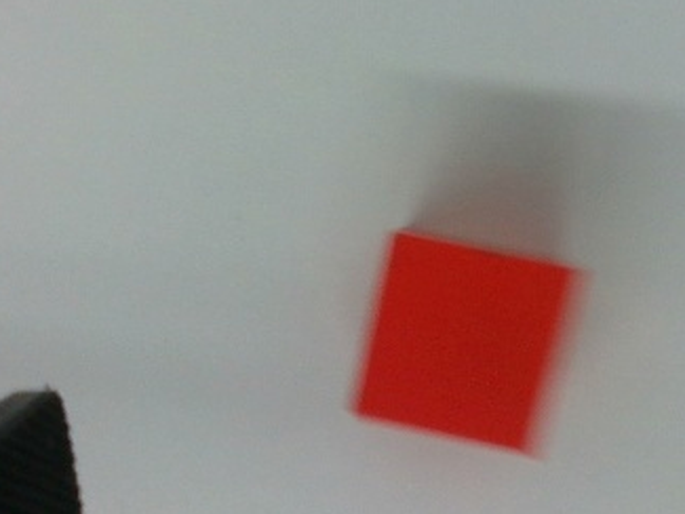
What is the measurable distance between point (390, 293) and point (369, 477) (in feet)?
0.289

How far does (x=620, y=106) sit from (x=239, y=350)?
0.137m

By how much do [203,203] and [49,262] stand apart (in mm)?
53

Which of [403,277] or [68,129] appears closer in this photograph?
[403,277]

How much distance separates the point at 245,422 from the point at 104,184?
0.084 m

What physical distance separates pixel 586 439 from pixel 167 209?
0.144 metres

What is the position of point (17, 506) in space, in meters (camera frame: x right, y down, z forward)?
(-0.034, 0.027, 0.105)

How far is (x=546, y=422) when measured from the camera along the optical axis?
11.32 inches

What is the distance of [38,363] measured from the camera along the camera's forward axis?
301 millimetres

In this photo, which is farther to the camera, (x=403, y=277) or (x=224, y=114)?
(x=224, y=114)

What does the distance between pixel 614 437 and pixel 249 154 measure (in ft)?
0.455

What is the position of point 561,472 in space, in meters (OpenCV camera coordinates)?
(0.067, 0.066, 0.288)

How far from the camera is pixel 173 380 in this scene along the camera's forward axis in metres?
0.297

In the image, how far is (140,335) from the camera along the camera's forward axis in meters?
0.297

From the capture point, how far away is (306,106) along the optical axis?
0.283m

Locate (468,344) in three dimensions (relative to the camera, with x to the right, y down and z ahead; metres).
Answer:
(0.030, 0.021, 0.226)

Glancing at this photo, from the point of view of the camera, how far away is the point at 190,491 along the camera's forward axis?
299 mm

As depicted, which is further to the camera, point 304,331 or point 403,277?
point 304,331

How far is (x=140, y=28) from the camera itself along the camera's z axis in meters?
0.288

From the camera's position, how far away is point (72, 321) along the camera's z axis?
0.982 feet

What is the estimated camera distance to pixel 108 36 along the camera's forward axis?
0.952ft
